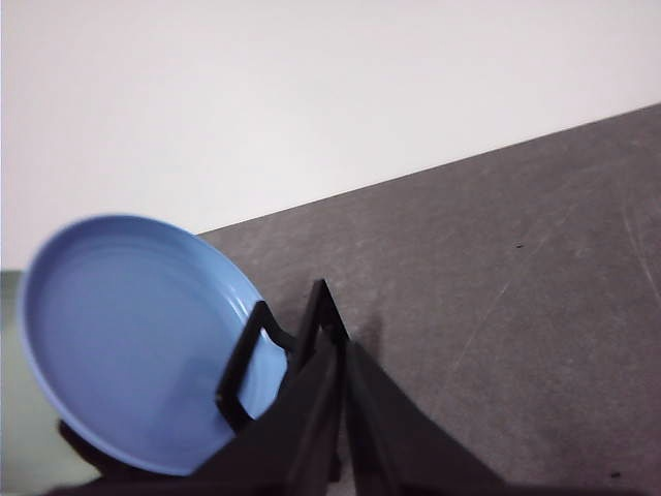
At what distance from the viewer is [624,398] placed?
0.905ft

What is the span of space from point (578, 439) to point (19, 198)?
0.915 m

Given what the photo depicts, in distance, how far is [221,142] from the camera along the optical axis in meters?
0.732

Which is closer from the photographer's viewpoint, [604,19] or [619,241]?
[619,241]

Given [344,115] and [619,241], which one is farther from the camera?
[344,115]

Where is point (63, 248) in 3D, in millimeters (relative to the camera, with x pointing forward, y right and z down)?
(305, -179, 1)

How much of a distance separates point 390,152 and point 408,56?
138 millimetres

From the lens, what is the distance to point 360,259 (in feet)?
1.758

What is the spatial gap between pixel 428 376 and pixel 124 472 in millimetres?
226

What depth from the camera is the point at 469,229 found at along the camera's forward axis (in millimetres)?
511

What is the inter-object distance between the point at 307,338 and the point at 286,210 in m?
0.496

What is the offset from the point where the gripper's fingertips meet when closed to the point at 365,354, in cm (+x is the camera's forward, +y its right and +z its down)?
(-1.0, 0.5, -0.3)

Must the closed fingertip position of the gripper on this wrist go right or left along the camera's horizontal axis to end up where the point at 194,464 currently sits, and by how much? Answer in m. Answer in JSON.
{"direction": "left", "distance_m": 0.088}

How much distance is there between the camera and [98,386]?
283mm

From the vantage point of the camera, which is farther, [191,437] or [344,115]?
[344,115]

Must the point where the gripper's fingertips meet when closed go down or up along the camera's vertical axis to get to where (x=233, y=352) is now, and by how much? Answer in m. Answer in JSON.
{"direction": "down", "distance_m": 0.043}

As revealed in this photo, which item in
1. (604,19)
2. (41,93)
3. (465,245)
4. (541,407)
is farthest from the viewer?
(41,93)

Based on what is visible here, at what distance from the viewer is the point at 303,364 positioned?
11.40 inches

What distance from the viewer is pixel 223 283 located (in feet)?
1.351

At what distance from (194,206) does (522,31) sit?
562 millimetres

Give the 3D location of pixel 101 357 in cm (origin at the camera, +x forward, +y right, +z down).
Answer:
(29.7, -15.0, 7.0)

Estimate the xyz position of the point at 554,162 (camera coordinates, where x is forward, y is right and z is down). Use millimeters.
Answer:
(590, 271, -106)

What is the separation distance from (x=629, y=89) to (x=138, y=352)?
681mm

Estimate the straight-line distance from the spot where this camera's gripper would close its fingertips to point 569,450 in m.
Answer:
0.205

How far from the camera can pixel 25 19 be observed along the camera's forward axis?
66.4 centimetres

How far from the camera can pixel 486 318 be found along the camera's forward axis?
37.7 centimetres

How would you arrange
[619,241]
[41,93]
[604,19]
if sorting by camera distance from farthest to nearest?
[41,93] > [604,19] > [619,241]
